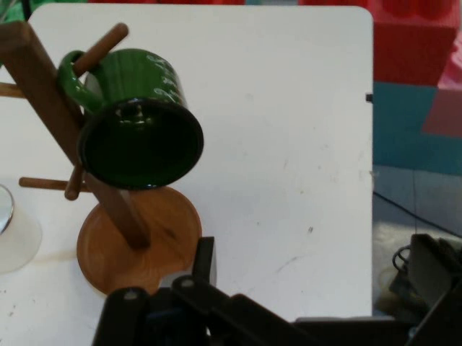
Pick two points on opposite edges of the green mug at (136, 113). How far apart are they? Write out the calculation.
Actual size ≈ 7.3 cm
Edges: (83, 128), (183, 100)
Size in pixels = sqrt((183 - 83)^2 + (128 - 100)^2) = 104 px
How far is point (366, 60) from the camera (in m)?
0.646
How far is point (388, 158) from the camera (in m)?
1.125
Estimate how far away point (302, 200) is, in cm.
53.7
